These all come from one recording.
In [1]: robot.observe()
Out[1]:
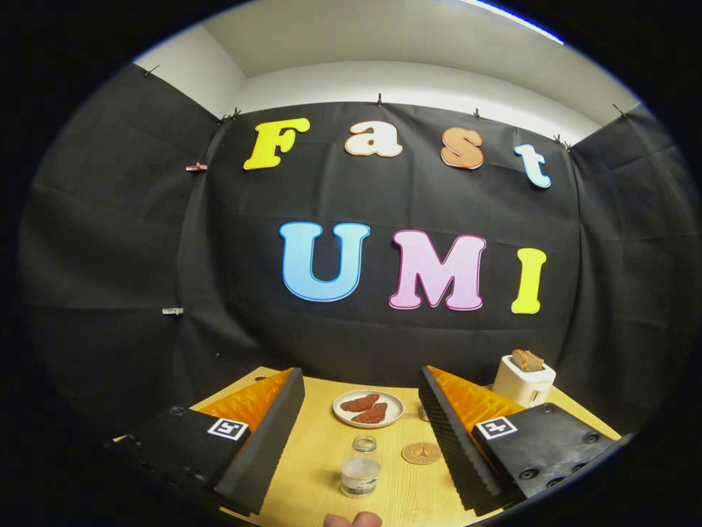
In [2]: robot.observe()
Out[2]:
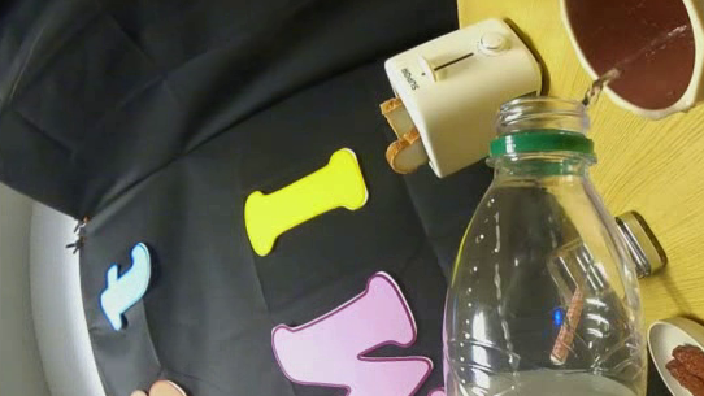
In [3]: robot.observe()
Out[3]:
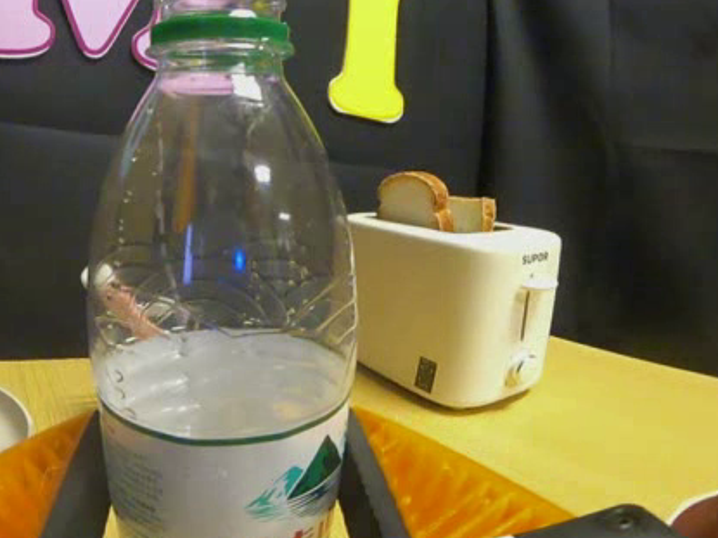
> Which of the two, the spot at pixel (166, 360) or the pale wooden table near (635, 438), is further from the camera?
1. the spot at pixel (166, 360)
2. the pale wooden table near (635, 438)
2
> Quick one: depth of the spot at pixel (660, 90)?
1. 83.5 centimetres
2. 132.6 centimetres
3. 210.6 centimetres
1
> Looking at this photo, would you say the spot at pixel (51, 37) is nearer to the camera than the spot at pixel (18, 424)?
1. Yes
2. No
2
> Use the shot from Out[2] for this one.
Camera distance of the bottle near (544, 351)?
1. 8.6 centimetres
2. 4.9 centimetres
1
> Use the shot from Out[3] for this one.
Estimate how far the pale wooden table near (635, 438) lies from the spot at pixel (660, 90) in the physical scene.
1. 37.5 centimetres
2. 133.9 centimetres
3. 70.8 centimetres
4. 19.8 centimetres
3
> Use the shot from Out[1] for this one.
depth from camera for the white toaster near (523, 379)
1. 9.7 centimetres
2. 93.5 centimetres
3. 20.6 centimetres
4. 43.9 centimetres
4
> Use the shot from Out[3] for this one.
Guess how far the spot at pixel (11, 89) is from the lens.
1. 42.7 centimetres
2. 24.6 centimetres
1
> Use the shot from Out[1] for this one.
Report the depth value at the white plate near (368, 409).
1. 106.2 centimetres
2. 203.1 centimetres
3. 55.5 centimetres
3
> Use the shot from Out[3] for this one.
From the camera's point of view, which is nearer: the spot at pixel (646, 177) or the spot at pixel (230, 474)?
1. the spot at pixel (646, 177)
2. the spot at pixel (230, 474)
2
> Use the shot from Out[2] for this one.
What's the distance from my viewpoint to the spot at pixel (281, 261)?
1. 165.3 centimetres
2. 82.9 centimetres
2
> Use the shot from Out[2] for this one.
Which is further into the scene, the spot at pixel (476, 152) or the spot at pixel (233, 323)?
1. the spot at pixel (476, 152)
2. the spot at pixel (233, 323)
2
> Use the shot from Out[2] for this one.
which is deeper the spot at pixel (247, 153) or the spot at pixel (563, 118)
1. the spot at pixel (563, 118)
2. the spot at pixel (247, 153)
2
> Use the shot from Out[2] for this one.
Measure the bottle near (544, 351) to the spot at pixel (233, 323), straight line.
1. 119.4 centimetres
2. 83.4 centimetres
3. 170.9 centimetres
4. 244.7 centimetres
2
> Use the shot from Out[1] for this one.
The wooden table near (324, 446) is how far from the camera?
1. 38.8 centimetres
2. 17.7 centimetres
1
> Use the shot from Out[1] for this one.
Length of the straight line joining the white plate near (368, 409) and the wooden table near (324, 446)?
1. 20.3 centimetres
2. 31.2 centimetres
1
